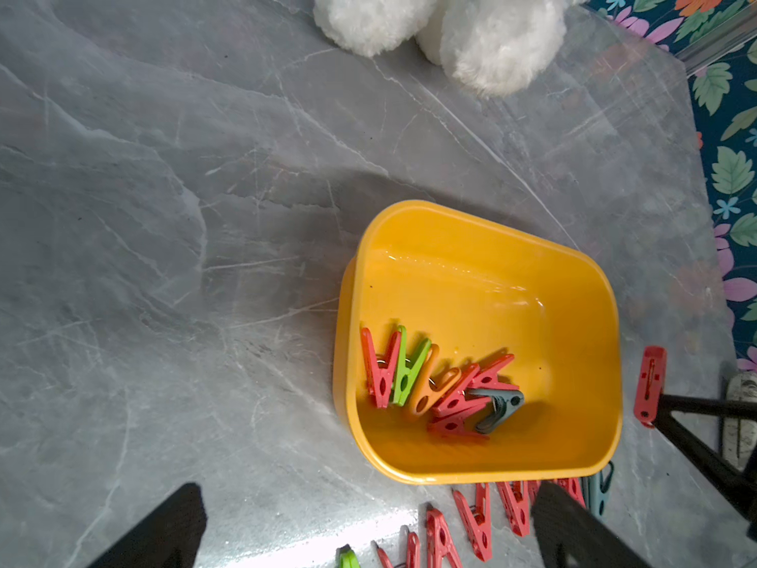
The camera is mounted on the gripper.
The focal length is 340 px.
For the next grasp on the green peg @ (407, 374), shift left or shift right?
right
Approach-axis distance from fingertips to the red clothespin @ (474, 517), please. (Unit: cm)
11.4 cm
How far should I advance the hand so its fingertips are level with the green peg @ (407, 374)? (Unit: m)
0.147 m
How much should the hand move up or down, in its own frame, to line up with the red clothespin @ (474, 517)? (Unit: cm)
down: 18.3 cm
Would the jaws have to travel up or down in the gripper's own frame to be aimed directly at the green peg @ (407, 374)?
down
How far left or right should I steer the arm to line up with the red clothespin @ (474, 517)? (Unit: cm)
right: 8.1 cm
